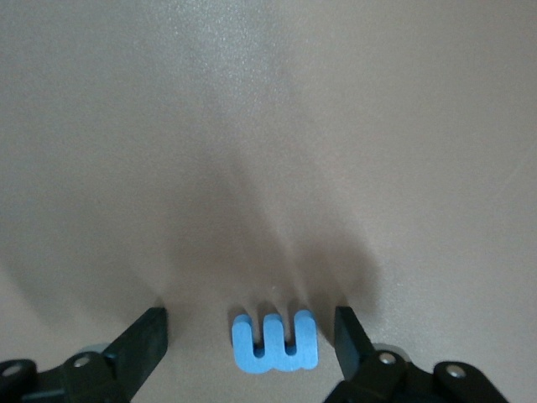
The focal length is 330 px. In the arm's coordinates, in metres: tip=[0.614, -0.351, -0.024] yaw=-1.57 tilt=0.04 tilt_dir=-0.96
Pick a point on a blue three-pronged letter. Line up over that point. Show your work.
Blue three-pronged letter: pixel (275, 342)
Spot straight below the gripper: (250, 328)
Error right in the picture ≈ 0.012 m
Error up in the picture ≈ 0.005 m (measured in the arm's xy plane; from this camera angle, the point appears below the landing spot)
Picture right, in the arm's axes = (cos(yaw), sin(yaw)) = (cos(-1.57), sin(-1.57)) = (0.001, -1.000)
Picture up, in the arm's axes = (-sin(yaw), cos(yaw)) = (1.000, 0.001)
Move = error right × picture right + error up × picture up = 0.012 × (0.001, -1.000) + 0.005 × (1.000, 0.001) = (0.005, -0.012) m
Goal = tip + move = (0.614, -0.351) + (0.005, -0.012) = (0.619, -0.363) m
Length of the move = √(0.005² + (-0.012)²) = 0.013 m
Already lined up (within 0.02 m)? 0.013 < 0.02, so yes
